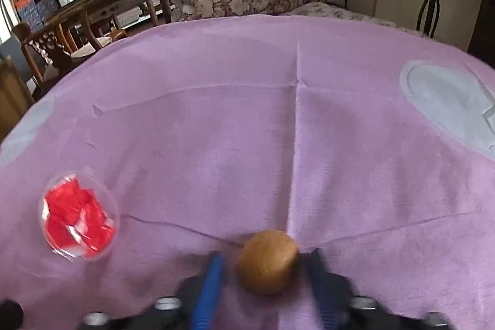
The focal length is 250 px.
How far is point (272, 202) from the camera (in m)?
0.138
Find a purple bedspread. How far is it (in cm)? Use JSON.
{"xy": [387, 218], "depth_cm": 12.6}
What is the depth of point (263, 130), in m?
0.167
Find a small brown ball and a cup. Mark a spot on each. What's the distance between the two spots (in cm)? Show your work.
Small brown ball: at (268, 266), depth ≈ 10.8 cm
Cup: at (78, 214), depth ≈ 11.5 cm
Gap in the image plane ≈ 11.3 cm
Depth gap = 11.5 − 10.8 = 0.7 cm
Distance = √(gap in the image plane² + depth gap²) = √(11.3² + 0.7²) = 11.3 cm
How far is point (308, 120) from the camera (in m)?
0.170
